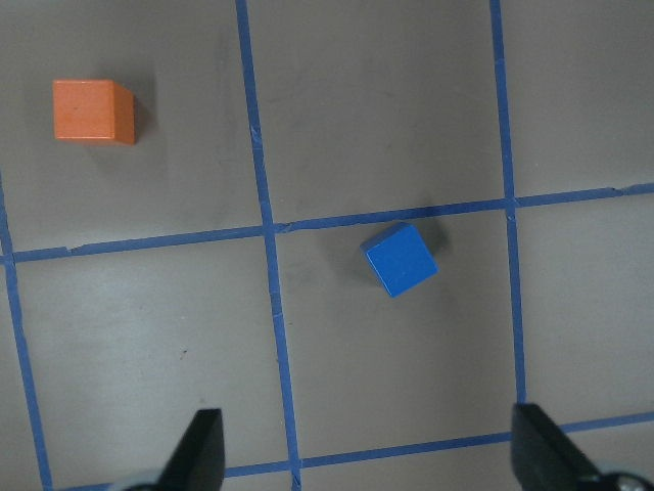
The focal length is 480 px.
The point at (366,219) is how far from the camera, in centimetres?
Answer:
46.1 centimetres.
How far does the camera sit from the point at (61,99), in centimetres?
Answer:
38.9 centimetres.
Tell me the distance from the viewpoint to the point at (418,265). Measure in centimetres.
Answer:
41.5 centimetres.
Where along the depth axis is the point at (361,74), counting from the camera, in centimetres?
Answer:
44.8 centimetres.
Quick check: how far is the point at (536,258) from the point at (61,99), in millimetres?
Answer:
455 millimetres.
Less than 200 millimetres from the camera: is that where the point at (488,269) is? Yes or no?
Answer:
No.
